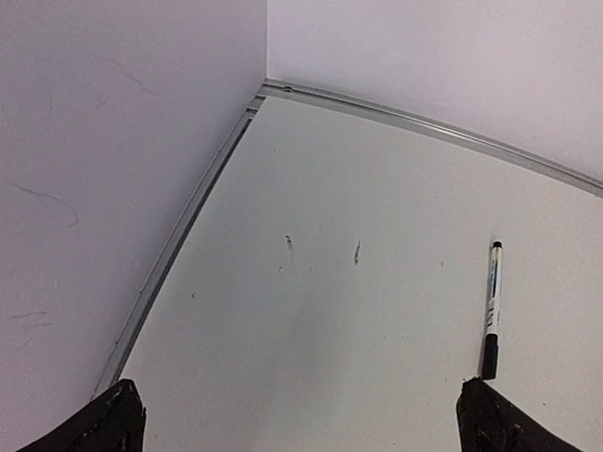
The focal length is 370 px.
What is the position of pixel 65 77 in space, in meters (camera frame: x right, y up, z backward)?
(-0.133, 0.082, -0.167)

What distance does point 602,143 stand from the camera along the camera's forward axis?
388 millimetres

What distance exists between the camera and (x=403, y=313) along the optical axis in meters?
0.30

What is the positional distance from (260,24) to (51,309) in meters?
0.39

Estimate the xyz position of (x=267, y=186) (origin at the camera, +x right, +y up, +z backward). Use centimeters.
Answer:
(-3.5, 4.0, -37.4)

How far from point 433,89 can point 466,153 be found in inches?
3.70

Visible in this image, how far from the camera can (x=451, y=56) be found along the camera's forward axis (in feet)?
1.28

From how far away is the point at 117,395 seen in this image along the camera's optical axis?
0.08m

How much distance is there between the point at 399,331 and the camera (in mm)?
295

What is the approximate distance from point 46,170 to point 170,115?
0.14 m

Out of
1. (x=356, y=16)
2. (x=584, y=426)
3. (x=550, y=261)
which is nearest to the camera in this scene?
(x=584, y=426)

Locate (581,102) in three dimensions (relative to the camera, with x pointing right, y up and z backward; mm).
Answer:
(361, 156, -362)

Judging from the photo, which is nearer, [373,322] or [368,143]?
[373,322]

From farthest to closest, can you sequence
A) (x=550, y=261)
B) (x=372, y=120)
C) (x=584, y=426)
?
1. (x=372, y=120)
2. (x=550, y=261)
3. (x=584, y=426)

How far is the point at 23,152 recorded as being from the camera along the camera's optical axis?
15.4 centimetres

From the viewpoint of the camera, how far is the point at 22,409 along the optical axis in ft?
0.57

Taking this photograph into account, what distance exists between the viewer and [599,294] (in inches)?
12.38

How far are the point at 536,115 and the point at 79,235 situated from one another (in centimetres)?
51.8

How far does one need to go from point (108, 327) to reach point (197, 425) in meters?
0.11

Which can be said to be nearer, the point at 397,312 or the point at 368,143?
the point at 397,312

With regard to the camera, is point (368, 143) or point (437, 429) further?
point (368, 143)

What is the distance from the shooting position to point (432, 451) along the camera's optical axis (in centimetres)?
23.8

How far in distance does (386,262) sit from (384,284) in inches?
0.89
